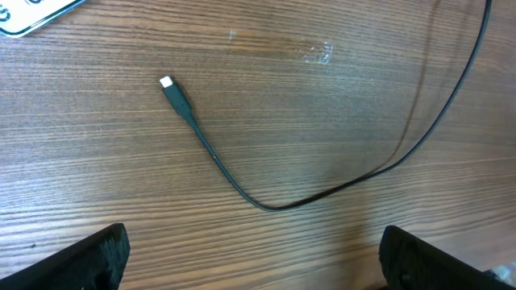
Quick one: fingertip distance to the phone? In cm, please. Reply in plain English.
The straight-line distance between the gripper tips and the phone is 17.6 centimeters.

